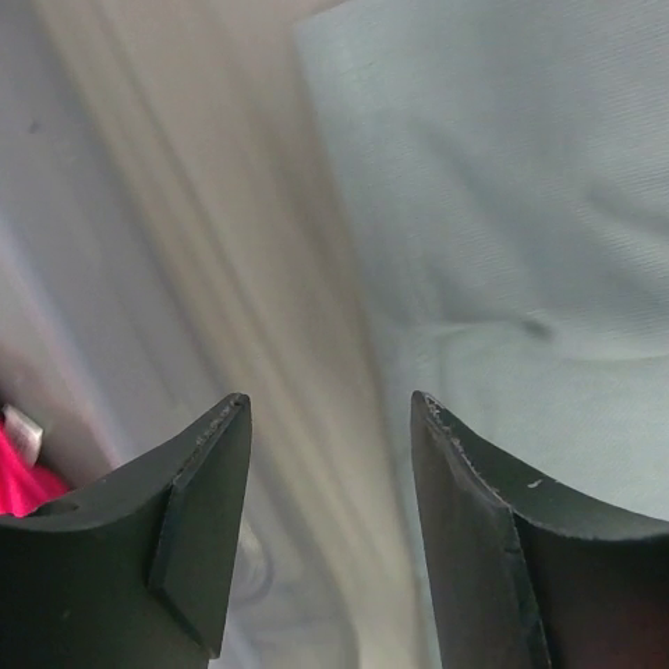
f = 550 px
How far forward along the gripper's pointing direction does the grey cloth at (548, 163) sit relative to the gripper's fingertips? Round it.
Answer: 7 cm.
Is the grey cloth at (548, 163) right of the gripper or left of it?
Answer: Right.
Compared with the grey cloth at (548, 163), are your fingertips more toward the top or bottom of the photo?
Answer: Bottom.
